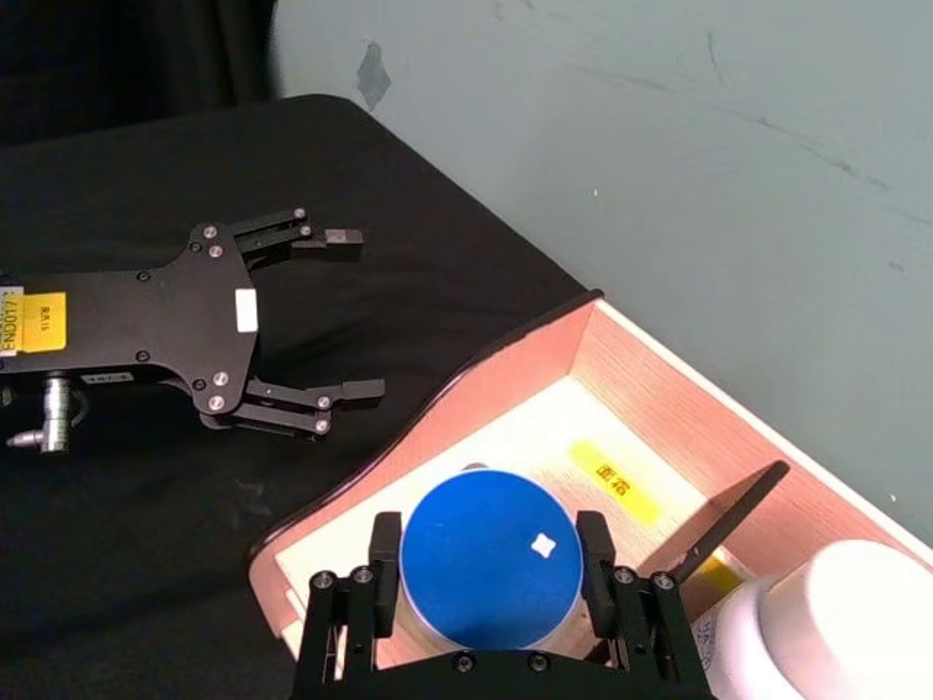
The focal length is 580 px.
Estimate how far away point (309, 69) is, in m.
0.770
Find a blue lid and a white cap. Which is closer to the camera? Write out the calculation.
Blue lid: pixel (490, 557), depth ≈ 14.9 cm
White cap: pixel (847, 620), depth ≈ 12.5 cm
Comparison: 12.5 < 14.9
Closer to the camera: white cap
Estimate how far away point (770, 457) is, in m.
0.230
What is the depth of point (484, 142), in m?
0.545
